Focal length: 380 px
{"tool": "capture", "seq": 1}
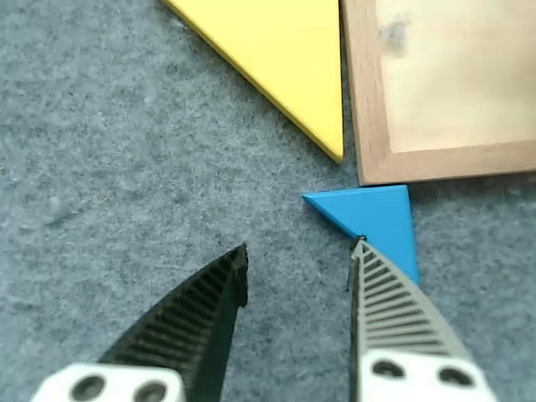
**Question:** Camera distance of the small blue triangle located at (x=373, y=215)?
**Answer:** ~4.7 in

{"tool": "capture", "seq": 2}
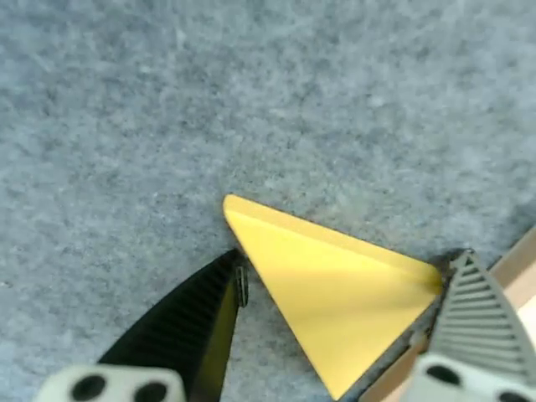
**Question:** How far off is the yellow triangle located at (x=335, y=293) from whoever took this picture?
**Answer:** ~4.4 in

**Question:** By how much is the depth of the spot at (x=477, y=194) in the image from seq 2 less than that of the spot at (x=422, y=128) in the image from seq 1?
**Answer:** 1.0 in

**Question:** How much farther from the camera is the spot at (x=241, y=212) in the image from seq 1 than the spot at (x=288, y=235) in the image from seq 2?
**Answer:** 1.3 in

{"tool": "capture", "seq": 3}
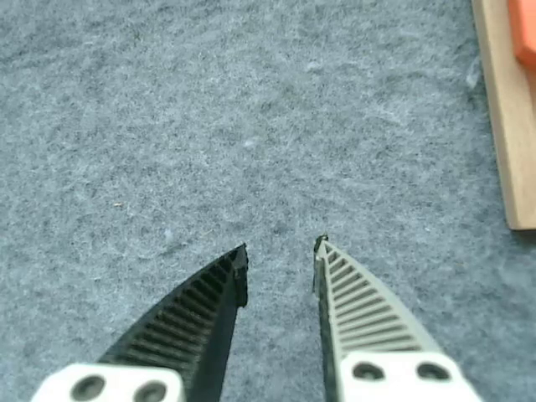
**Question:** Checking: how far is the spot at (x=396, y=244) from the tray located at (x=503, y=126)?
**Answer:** ~2.0 in

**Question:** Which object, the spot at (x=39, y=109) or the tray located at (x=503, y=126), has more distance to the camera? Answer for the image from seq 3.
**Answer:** the spot at (x=39, y=109)

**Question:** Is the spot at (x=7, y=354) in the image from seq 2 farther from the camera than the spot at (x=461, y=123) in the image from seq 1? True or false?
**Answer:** true

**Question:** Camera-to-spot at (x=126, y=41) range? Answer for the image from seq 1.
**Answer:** ~5.5 in

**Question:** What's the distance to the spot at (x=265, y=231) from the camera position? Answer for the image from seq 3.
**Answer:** ~5.8 in

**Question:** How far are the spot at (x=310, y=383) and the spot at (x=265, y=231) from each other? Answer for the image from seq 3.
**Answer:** ~2.3 in

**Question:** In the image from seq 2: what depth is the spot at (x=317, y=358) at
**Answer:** ~5.1 in

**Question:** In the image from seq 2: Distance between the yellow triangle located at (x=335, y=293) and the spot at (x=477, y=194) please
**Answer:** ~1.9 in

